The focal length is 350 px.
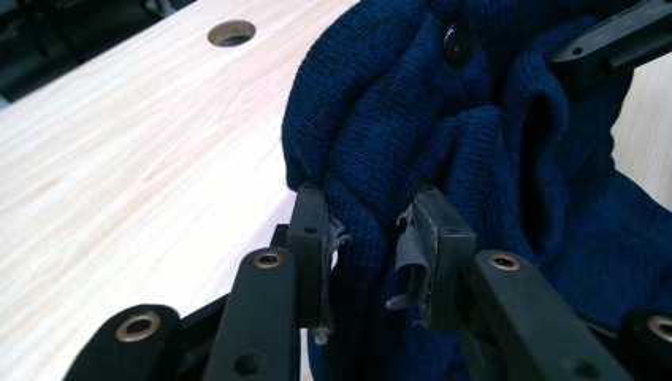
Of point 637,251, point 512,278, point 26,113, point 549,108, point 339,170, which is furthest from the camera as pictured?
point 26,113

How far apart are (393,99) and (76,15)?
2.161 meters

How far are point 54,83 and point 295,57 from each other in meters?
0.226

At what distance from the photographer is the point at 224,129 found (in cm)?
27.7

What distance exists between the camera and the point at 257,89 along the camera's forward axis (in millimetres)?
305

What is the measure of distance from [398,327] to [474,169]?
0.048 metres

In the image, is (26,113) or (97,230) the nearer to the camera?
(97,230)

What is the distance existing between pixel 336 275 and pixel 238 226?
0.153 metres

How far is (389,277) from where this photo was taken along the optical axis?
0.287ft

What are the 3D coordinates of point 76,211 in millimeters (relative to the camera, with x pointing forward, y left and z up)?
(235, 179, -15)

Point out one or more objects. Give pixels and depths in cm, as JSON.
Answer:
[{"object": "dark button", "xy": [458, 38], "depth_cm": 11.0}]

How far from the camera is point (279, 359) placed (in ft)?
0.151

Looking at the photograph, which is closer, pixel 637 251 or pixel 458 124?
pixel 458 124

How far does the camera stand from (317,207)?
0.085 metres

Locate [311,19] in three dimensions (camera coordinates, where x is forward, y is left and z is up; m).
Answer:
(0.371, 0.027, 0.185)

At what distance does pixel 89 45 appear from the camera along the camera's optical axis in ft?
4.904

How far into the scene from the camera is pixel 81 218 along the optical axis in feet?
0.763

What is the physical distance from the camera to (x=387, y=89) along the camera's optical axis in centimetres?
9.9
